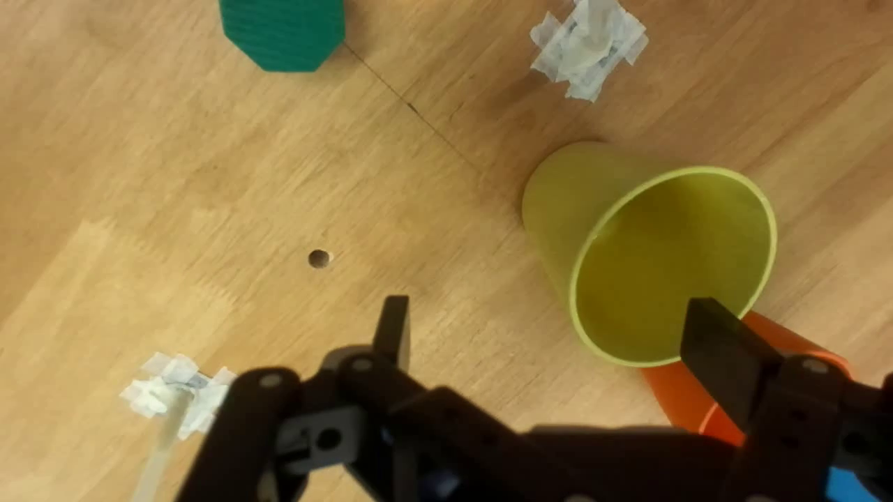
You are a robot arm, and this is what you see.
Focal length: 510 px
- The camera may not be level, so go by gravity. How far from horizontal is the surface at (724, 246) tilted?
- ~73°
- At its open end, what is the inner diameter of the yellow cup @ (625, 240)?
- ~2.8 in
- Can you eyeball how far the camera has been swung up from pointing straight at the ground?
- ~27°
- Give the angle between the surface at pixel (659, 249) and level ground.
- ~84°
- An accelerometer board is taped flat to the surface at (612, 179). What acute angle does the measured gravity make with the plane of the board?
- ~8°
